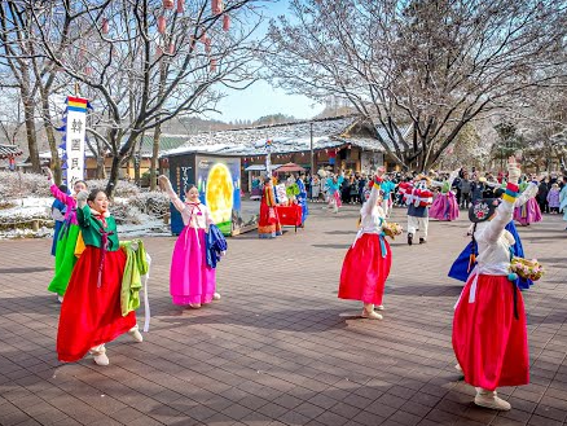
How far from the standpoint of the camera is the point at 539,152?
34.3m

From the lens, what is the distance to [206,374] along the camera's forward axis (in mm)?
4231

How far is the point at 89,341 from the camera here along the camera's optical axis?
165 inches

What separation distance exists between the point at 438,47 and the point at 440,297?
1672 cm

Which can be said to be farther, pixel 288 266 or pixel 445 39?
pixel 445 39

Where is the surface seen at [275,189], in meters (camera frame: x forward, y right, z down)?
(14.32, -0.29, -0.71)

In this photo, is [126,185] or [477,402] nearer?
[477,402]

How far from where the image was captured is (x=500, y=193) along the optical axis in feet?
13.2

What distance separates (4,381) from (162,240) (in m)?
9.11

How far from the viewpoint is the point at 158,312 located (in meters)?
6.12

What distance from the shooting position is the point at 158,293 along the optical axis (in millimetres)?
7114

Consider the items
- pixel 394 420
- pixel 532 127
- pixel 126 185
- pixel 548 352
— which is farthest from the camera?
pixel 532 127

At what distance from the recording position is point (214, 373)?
427 cm

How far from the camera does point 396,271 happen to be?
9106 millimetres

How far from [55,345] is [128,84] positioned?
13.9m

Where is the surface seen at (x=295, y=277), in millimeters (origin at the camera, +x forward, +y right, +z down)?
(8404, 205, 1175)

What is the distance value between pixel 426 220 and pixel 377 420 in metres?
9.51

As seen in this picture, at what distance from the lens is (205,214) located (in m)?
6.46

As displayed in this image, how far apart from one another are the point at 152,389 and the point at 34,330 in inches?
90.2

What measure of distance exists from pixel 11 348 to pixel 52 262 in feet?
16.8

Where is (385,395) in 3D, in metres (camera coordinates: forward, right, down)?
(3.98, 0.84, 1.54)

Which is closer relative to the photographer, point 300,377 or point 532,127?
point 300,377

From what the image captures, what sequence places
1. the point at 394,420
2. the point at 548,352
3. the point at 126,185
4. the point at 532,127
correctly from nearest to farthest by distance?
1. the point at 394,420
2. the point at 548,352
3. the point at 126,185
4. the point at 532,127
